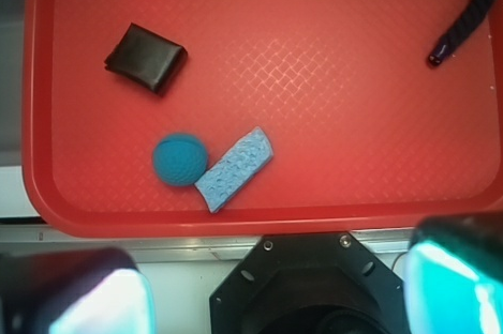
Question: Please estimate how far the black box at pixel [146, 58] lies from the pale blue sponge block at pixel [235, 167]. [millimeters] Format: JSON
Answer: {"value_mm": 104}

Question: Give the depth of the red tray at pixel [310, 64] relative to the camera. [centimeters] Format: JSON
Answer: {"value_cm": 28.6}

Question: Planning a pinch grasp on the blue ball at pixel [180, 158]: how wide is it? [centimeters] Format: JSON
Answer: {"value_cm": 4.1}

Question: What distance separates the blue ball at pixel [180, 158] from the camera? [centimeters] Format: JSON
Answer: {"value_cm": 26.2}

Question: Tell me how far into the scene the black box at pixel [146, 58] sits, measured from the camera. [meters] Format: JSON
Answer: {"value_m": 0.258}

